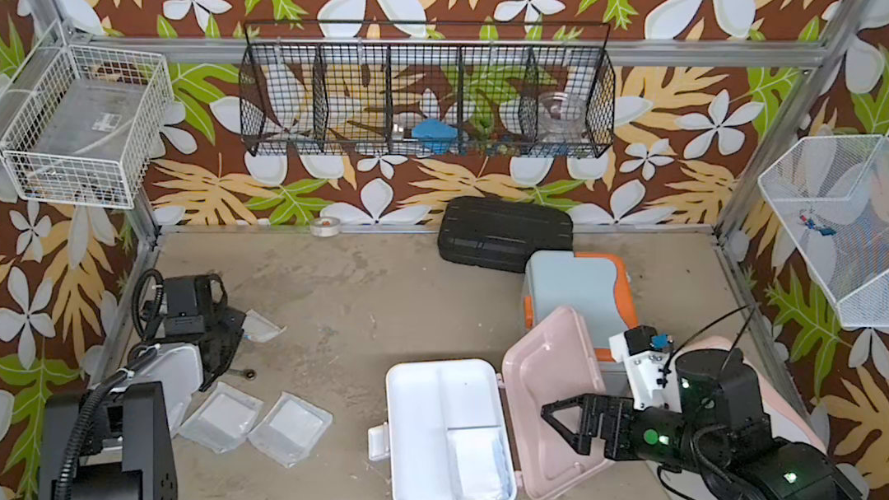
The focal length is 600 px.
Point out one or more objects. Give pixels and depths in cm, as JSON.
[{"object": "blue item in black basket", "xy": [436, 135], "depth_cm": 96.2}, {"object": "white wire basket", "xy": [75, 133], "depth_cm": 85.6}, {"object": "black hard case", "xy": [482, 231], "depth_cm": 114.3}]
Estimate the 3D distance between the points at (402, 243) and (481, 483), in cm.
56.5
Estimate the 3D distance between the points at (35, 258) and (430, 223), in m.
0.719
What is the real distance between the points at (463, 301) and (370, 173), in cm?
30.7
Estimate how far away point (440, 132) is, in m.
0.964
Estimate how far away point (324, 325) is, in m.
1.089
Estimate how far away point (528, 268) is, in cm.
98.6
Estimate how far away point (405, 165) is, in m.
1.154
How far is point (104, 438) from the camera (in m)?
0.535
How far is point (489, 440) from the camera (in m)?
0.833
